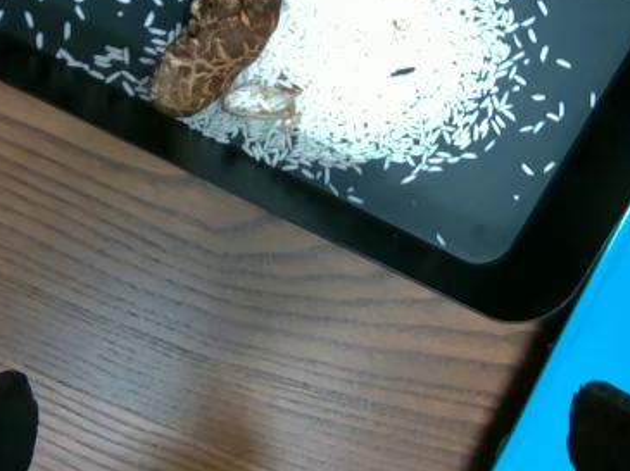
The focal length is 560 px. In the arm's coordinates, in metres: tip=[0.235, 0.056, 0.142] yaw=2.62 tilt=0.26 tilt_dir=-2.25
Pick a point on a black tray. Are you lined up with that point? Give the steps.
Black tray: at (321, 230)
Going straight down, the gripper lands at: (290, 227)
Gap right in the image ≈ 0.012 m
Gap up in the image ≈ -0.002 m
Image right, in the arm's axes = (cos(yaw), sin(yaw)) = (cos(2.62), sin(2.62)) = (-0.867, 0.498)
Image up, in the arm's axes = (-sin(yaw), cos(yaw)) = (-0.498, -0.867)
Move = gap right * image right + gap up * image up = 0.012 * (-0.867, 0.498) + (-0.002) * (-0.498, -0.867) = (-0.009, 0.008) m
New position = tip + move = (0.235, 0.056) + (-0.009, 0.008) = (0.226, 0.064) m
Length of the move = sqrt((-0.009)^2 + 0.008^2) = 0.012 m
Lined up (within 0.02 m)? 0.012 < 0.02, so yes
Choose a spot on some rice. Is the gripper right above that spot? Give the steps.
Rice: at (390, 31)
Going straight down, the gripper lands at: (290, 227)
Gap right in the image ≈ 0.040 m
Gap up in the image ≈ 0.076 m
Image right, in the arm's axes = (cos(yaw), sin(yaw)) = (cos(2.62), sin(2.62)) = (-0.867, 0.498)
Image up, in the arm's axes = (-sin(yaw), cos(yaw)) = (-0.498, -0.867)
Move = gap right * image right + gap up * image up = 0.040 * (-0.867, 0.498) + 0.076 * (-0.498, -0.867) = (-0.073, -0.046) m
New position = tip + move = (0.235, 0.056) + (-0.073, -0.046) = (0.162, 0.010) m
Length of the move = sqrt((-0.073)^2 + (-0.046)^2) = 0.086 m
Lined up (within 0.02 m)? 0.086 >= 0.02, so no
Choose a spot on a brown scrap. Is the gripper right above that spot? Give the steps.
Brown scrap: at (220, 31)
Going straight down, the gripper lands at: (290, 227)
Gap right in the image ≈ -0.027 m
Gap up in the image ≈ 0.072 m
Image right, in the arm's axes = (cos(yaw), sin(yaw)) = (cos(2.62), sin(2.62)) = (-0.867, 0.498)
Image up, in the arm's axes = (-sin(yaw), cos(yaw)) = (-0.498, -0.867)
Move = gap right * image right + gap up * image up = -0.027 * (-0.867, 0.498) + 0.072 * (-0.498, -0.867) = (-0.012, -0.076) m
New position = tip + move = (0.235, 0.056) + (-0.012, -0.076) = (0.223, -0.020) m
Length of the move = sqrt((-0.012)^2 + (-0.076)^2) = 0.077 m
Lined up (within 0.02 m)? 0.077 >= 0.02, so no
